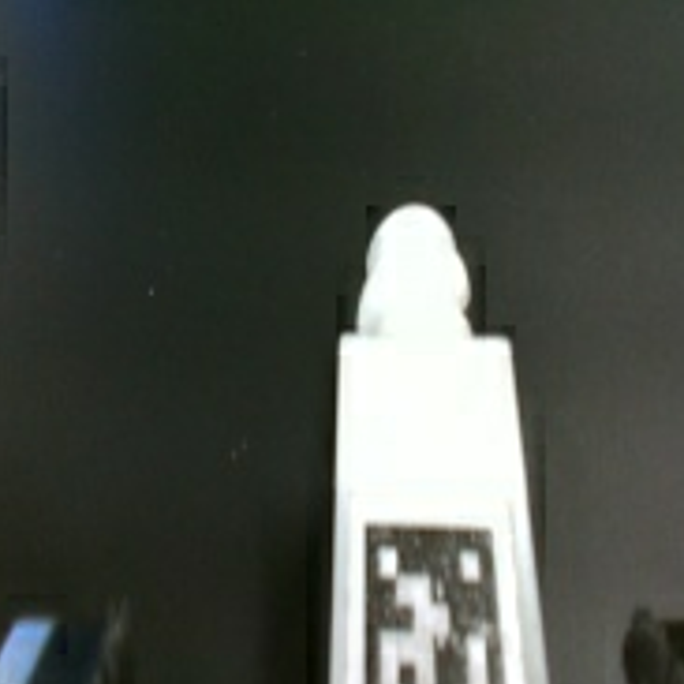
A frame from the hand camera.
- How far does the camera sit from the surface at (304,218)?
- 16 centimeters
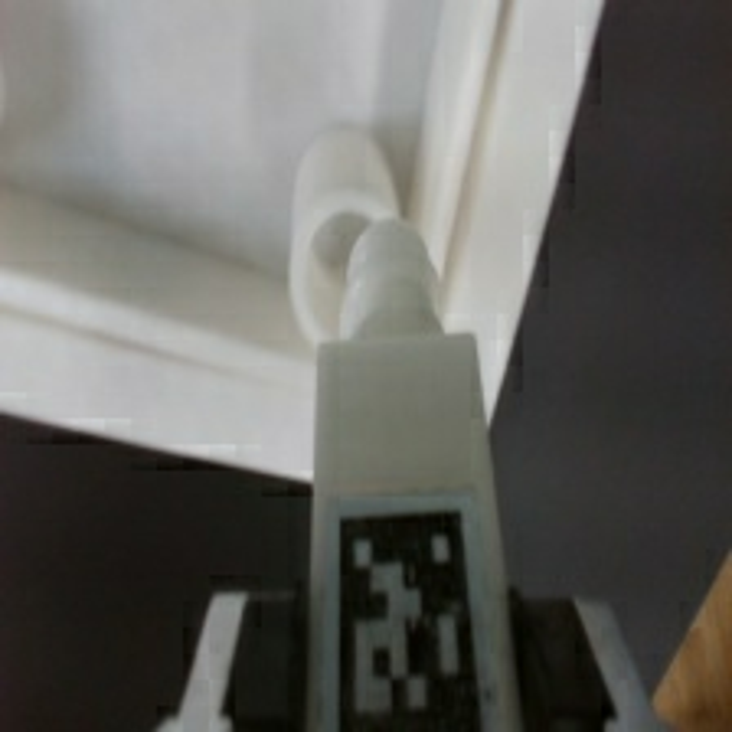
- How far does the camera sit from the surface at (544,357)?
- 19 centimeters
